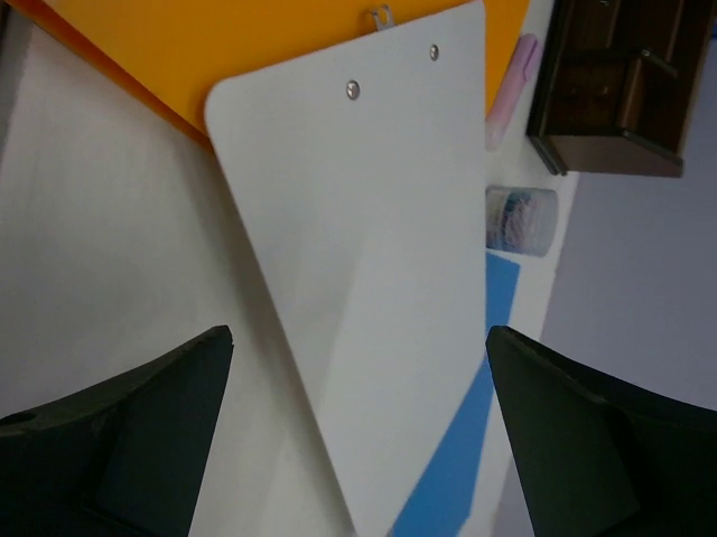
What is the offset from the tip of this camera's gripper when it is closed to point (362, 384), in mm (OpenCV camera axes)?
(1, 42, 106)

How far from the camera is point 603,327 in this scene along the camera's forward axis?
2.113ft

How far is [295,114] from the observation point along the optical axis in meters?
0.171

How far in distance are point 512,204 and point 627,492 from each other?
1.121ft

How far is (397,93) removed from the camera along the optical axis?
22.5 centimetres

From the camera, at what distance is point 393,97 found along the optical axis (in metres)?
0.223

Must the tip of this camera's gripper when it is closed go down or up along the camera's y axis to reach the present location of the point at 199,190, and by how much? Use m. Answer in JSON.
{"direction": "up", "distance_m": 0.052}

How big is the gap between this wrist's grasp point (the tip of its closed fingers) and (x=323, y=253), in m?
0.065

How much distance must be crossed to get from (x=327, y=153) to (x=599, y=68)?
1.181 feet

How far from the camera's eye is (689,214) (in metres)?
0.607

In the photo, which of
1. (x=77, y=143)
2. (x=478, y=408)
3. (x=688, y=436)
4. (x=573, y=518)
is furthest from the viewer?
(x=478, y=408)

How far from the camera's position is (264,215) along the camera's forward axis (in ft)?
0.550

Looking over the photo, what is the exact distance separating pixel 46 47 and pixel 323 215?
11.1 centimetres

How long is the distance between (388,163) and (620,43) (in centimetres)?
37.2

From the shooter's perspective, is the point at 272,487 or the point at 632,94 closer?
the point at 272,487

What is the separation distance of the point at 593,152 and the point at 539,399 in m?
0.431

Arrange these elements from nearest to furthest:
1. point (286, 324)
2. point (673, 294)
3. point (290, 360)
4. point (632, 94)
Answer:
1. point (286, 324)
2. point (290, 360)
3. point (632, 94)
4. point (673, 294)

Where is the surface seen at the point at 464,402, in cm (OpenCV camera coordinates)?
(9.8, 12.7, 42.9)

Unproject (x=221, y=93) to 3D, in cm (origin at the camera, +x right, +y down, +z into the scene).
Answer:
(-4.6, -5.8, 14.2)

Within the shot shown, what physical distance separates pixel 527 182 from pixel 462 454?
29.6 centimetres

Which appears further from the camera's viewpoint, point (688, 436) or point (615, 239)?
point (615, 239)

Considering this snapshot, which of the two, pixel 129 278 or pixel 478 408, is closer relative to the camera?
pixel 129 278

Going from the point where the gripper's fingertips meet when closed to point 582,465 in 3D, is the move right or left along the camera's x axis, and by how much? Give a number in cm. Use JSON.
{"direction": "right", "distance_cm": 4.6}

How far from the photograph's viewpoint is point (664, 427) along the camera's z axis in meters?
0.066

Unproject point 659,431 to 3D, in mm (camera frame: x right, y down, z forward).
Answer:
(45, 24, 66)

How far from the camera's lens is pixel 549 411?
0.102 meters

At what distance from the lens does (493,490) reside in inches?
24.82
